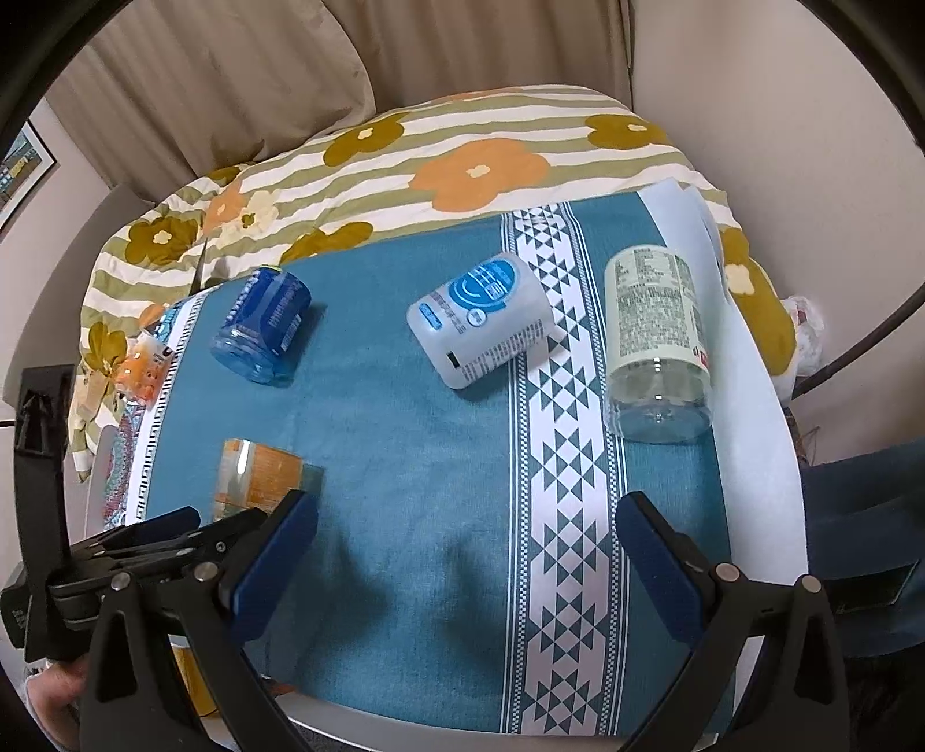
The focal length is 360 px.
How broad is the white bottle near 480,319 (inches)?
About 3.0 inches across.

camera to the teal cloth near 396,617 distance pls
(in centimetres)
Its depth is about 18.3 centimetres.

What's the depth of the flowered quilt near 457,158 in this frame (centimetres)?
It's roughly 66.5 centimetres from the lens.

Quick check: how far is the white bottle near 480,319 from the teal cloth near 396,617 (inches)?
My estimate is 7.2 inches.

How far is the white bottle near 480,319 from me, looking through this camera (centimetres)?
Approximately 19.1 centimetres.

